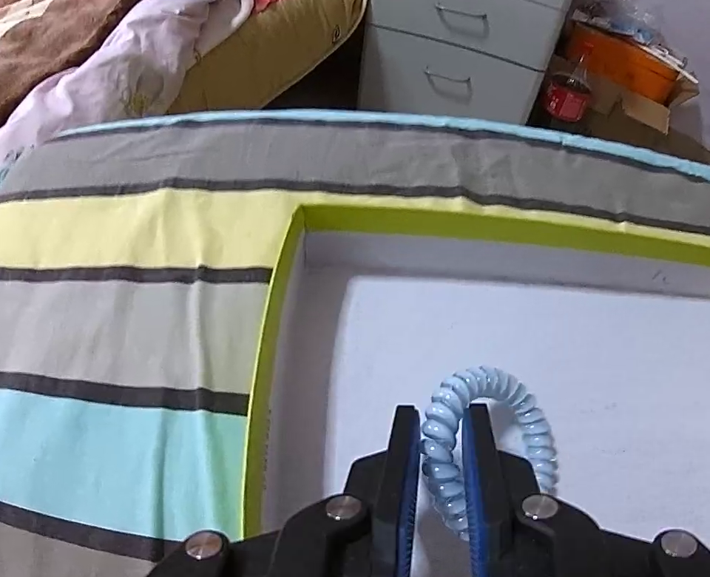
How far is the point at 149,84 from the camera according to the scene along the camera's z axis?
42.8cm

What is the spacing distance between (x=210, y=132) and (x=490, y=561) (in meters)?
0.234

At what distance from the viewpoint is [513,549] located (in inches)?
2.65

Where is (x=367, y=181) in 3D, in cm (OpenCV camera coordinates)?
(0.5, -5.0, 21.1)

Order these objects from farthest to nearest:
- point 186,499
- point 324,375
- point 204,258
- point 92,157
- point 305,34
1. point 305,34
2. point 92,157
3. point 204,258
4. point 324,375
5. point 186,499

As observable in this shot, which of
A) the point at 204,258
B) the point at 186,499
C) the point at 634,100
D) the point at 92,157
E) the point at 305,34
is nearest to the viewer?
the point at 186,499

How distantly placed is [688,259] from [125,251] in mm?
250

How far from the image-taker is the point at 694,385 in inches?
5.98

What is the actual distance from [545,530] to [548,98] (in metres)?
1.030

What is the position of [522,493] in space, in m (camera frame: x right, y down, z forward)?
(0.032, 0.042, 0.081)

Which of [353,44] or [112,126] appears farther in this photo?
[353,44]

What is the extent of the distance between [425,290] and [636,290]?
9.9 centimetres

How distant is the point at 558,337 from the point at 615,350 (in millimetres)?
27

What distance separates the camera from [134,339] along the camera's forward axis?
159 millimetres

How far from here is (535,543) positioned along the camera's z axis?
68mm

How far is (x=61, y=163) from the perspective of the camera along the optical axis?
0.219m

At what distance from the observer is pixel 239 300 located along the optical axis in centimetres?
17.0

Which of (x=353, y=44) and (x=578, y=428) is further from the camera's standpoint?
(x=353, y=44)

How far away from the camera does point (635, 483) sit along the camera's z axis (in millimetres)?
129

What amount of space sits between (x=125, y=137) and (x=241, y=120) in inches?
2.80

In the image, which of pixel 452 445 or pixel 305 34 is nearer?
pixel 452 445

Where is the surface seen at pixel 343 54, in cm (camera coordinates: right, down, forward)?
(-4.5, -53.7, 95.4)

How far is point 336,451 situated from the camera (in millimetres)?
138
